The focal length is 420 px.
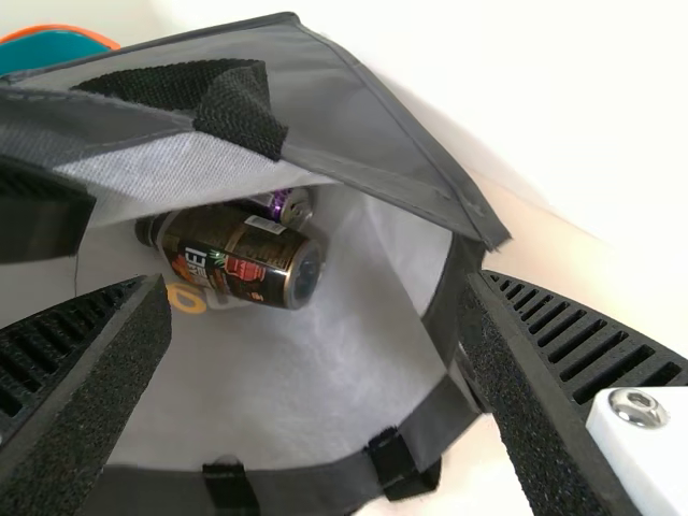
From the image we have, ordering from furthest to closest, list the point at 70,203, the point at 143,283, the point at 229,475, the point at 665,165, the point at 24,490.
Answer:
the point at 665,165 → the point at 229,475 → the point at 70,203 → the point at 143,283 → the point at 24,490

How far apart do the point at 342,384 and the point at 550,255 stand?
0.702 feet

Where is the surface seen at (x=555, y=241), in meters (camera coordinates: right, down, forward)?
(0.189, -0.014, 0.377)

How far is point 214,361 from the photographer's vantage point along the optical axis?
32.4cm

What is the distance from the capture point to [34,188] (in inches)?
4.92

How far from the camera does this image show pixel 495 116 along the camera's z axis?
1.217ft

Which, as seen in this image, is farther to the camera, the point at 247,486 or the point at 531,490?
the point at 247,486

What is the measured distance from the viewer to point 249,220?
34.5cm

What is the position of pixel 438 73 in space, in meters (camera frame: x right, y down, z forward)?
(0.085, -0.168, 0.384)

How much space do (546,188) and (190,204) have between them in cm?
32.9

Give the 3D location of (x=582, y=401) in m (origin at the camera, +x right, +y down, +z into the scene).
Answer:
(0.040, 0.024, 0.071)

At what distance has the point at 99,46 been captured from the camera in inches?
24.47

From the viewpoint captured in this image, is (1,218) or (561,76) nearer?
(1,218)

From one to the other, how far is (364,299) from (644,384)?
0.932 feet

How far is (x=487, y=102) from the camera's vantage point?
36.7cm

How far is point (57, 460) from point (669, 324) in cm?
39.7

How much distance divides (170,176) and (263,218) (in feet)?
0.649

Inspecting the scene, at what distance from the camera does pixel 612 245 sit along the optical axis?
369 millimetres

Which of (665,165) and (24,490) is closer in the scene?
(24,490)

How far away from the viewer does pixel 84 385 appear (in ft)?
0.241

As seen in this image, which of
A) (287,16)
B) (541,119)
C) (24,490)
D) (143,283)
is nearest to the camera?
(24,490)

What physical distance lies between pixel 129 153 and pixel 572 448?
5.85 inches

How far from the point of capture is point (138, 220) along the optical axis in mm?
376
